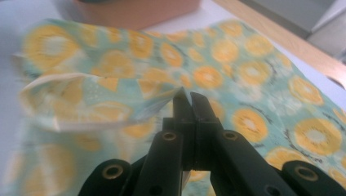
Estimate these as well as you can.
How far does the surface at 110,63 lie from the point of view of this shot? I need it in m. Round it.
0.27 m.
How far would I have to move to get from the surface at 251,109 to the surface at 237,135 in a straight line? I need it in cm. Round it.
20 cm.
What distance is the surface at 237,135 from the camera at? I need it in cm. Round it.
7 cm.
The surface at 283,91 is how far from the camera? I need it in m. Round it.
0.26 m.
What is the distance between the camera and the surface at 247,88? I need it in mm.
270 mm.
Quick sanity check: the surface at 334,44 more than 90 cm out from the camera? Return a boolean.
True
